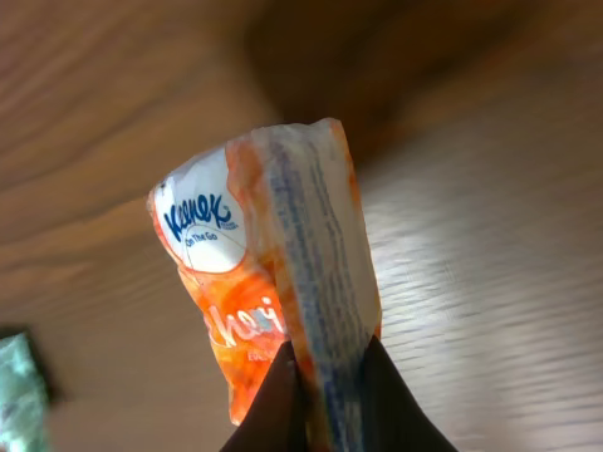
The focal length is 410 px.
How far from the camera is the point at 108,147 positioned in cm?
17.4

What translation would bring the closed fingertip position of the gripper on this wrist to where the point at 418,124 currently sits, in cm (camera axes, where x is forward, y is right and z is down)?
(4.1, 3.5, -6.9)

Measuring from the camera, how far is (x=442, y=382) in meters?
0.179

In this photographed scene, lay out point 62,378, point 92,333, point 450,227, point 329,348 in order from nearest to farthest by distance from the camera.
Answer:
point 329,348 < point 450,227 < point 92,333 < point 62,378

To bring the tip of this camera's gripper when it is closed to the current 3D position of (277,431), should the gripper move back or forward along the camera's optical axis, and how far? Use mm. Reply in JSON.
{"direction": "back", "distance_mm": 34}

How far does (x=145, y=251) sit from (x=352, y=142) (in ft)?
0.364

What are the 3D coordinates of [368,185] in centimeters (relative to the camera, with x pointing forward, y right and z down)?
(15.0, 2.5, -1.5)

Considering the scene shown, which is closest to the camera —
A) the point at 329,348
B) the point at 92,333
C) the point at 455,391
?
the point at 329,348

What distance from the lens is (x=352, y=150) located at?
14.6 cm

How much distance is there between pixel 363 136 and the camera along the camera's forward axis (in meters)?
0.142

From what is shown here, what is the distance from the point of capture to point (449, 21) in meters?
0.121

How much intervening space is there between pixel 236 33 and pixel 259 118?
29 mm

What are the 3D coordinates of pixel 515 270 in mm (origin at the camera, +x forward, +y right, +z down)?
(148, 80, 17)

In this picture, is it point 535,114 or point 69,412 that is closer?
point 535,114

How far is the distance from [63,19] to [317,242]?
143 mm

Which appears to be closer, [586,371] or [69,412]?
[586,371]

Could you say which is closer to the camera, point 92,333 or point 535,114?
point 535,114

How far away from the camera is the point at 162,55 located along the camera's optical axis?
15.0cm

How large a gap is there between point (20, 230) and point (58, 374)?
3.98 inches

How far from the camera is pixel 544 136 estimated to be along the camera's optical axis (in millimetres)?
126

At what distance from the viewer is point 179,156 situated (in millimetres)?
166

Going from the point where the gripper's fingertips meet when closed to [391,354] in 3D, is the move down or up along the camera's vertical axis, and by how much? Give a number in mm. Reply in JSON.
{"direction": "down", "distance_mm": 23}

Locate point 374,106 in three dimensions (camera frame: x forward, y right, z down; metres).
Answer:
(0.137, 0.025, -0.041)

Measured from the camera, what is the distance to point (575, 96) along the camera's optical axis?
119 millimetres

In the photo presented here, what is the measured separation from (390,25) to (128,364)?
216mm

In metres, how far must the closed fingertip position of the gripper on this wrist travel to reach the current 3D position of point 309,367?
0.016
